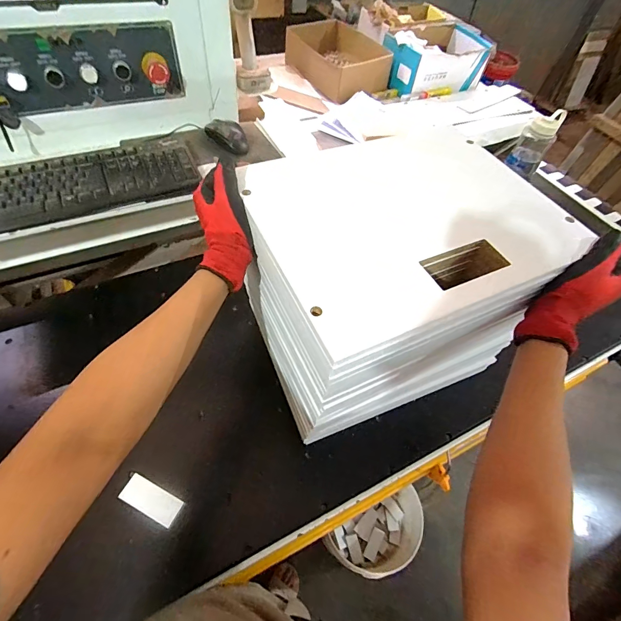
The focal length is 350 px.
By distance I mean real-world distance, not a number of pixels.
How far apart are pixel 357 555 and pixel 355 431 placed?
29.44 inches

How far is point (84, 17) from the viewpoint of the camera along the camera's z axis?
0.571 m

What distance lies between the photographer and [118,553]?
497mm

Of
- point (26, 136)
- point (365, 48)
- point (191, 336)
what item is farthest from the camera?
point (365, 48)

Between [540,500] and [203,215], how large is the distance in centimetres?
46.6

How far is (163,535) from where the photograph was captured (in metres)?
0.526

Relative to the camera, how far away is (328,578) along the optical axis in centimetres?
109.9

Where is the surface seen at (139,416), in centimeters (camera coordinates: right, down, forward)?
(-16.8, 10.4, 34.1)

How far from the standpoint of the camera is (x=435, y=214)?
17.17 inches

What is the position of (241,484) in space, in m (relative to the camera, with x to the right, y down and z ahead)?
(-0.116, 0.290, 0.578)

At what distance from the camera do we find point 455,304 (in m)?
0.345

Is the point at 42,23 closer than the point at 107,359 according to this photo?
No

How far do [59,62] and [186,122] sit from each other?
8.93 inches

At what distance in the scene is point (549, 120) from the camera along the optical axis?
3.105ft

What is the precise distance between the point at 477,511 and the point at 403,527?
0.943 metres

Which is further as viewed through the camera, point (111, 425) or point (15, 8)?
point (15, 8)

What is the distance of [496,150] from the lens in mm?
1110

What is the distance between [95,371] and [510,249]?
459 mm

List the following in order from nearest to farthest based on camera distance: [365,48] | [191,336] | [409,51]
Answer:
[191,336], [409,51], [365,48]

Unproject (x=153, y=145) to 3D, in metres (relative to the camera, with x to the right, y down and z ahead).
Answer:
(-0.298, -0.314, 0.658)

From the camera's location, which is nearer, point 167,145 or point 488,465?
point 488,465

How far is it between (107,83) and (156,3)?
16.2cm

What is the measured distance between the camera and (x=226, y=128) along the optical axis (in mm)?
690
